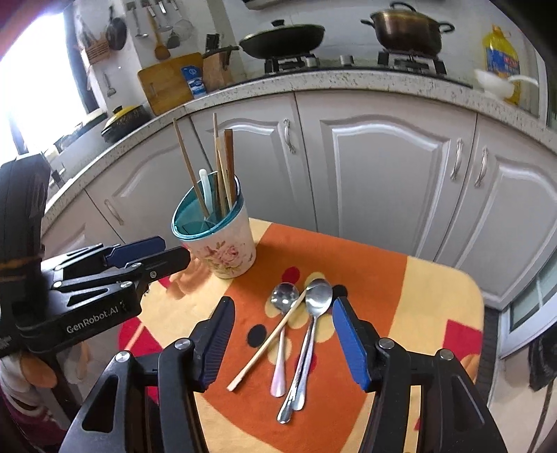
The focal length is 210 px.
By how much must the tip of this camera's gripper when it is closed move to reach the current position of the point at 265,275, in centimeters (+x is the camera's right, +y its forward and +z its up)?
(-2.5, 21.8, -1.0)

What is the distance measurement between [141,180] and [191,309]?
527 mm

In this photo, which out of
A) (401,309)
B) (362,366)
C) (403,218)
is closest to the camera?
(362,366)

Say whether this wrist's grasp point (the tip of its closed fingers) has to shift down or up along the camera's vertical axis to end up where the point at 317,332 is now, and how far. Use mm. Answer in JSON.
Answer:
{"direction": "down", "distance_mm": 77}

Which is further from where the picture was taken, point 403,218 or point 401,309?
point 403,218

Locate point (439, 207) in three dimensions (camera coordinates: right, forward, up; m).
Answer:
(0.426, 0.452, 0.106)

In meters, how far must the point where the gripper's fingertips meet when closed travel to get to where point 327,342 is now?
0.163

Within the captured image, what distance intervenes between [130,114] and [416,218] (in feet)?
3.904

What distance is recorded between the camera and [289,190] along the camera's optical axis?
2.350ft

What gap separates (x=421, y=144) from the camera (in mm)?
370

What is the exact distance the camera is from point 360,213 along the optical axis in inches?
24.82

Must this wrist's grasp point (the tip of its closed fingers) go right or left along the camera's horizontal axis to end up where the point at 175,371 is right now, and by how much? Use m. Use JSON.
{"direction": "left", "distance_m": 0.038}

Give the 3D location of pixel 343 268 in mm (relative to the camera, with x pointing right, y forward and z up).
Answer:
(99, 323, -34)

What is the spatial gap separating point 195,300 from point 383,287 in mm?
304

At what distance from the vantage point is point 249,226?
1.088 ft

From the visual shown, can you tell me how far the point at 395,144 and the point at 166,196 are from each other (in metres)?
0.751

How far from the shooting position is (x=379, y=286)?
0.287 m

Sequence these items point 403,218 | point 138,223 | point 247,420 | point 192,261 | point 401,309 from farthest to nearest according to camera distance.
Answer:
point 138,223
point 403,218
point 192,261
point 401,309
point 247,420

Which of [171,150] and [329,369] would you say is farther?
[171,150]

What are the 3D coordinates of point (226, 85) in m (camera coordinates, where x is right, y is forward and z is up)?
(-0.271, 0.823, 0.808)

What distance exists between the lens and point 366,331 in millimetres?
86

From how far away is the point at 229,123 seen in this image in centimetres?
60.8

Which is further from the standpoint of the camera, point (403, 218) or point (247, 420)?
point (403, 218)

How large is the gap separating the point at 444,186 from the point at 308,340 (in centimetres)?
48.3

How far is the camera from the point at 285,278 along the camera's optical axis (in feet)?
1.098

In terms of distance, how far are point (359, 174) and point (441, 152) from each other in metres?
0.235

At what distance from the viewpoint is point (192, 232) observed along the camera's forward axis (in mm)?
319
